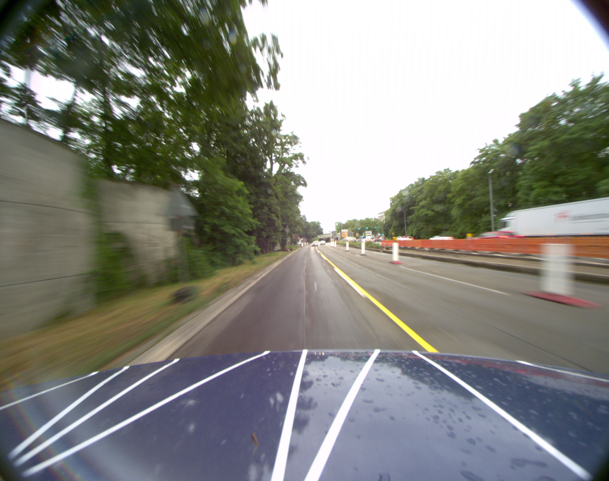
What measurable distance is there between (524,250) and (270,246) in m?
25.4

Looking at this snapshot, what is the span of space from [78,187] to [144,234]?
9.75 ft

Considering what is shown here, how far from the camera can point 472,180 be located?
37.0 metres

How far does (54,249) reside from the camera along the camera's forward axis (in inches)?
178

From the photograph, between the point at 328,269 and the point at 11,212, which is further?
the point at 328,269

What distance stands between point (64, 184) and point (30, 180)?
67cm

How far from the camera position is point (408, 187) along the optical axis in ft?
201

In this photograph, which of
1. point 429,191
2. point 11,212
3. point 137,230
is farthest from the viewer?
point 429,191

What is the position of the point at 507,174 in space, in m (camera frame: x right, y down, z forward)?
(27.25, -9.20, 28.92)

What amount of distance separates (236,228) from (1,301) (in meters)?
11.1

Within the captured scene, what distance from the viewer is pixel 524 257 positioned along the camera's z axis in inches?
499

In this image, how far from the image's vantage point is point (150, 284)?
7.98 meters

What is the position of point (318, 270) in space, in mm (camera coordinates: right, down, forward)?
(667, 1524, 11629)

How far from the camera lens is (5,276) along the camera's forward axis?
12.5 ft

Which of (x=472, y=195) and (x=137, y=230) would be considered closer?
(x=137, y=230)

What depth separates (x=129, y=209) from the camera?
7.61 m

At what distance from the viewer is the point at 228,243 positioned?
1399 cm

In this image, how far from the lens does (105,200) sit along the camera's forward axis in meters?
7.08

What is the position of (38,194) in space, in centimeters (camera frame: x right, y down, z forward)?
(-539, -97, 432)

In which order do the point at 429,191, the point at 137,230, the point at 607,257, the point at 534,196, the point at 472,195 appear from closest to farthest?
the point at 137,230 → the point at 607,257 → the point at 534,196 → the point at 472,195 → the point at 429,191

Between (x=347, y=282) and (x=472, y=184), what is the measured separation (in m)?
42.3

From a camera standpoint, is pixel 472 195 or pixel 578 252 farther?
pixel 472 195

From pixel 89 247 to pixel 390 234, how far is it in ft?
269
